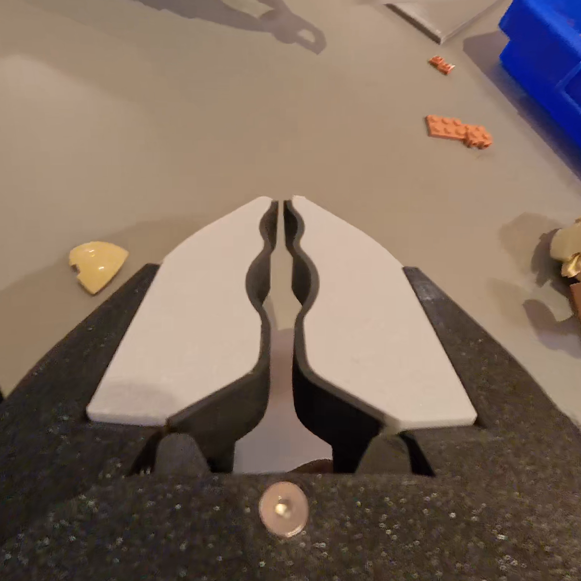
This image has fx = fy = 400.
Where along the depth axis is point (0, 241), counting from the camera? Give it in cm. About 16.7 centimeters
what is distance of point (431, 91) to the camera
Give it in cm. About 26.1 centimeters
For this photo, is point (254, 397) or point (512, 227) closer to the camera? Point (254, 397)
